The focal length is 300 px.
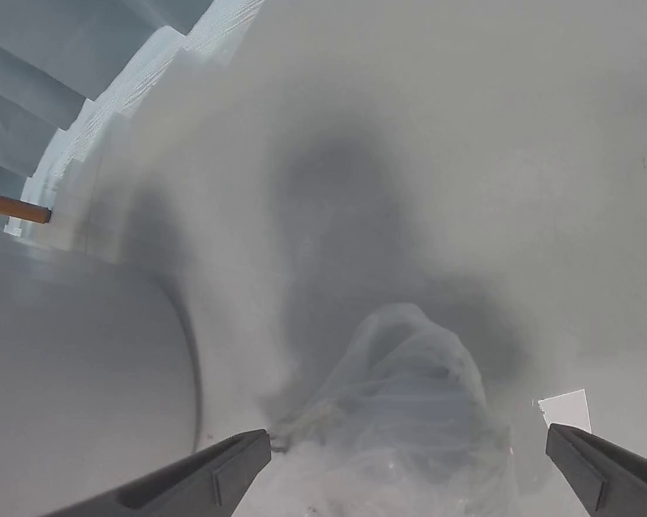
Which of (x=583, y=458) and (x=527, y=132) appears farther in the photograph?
(x=527, y=132)

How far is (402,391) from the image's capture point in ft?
0.263

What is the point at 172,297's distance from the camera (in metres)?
0.231

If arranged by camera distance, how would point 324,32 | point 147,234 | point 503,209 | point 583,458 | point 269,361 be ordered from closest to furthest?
1. point 583,458
2. point 503,209
3. point 269,361
4. point 324,32
5. point 147,234

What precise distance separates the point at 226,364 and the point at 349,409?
130 mm

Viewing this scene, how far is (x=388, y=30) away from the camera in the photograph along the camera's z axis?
7.62 inches

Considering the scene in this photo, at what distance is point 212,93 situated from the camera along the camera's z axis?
273 millimetres

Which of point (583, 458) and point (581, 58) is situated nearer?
point (583, 458)

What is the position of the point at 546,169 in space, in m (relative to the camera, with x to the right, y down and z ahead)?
(0.110, -0.049, 0.124)

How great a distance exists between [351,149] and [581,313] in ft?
0.514

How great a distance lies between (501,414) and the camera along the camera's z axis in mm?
112

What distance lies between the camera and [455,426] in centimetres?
6.9

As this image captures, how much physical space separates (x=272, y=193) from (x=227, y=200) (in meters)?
0.041

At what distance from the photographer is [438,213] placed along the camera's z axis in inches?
5.79

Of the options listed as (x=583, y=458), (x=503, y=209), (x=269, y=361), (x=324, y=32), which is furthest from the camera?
(x=324, y=32)

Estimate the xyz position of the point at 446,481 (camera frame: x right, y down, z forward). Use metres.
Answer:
(0.030, 0.060, 0.064)

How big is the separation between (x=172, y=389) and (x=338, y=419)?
14.0 cm

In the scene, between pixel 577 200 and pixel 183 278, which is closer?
pixel 577 200

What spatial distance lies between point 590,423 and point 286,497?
14.1 cm

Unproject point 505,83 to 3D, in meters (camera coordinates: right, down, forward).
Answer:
(0.099, -0.107, 0.144)

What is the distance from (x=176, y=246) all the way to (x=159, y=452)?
0.149 meters

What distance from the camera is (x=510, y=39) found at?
0.148 m

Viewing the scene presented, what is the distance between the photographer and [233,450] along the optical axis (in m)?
0.080
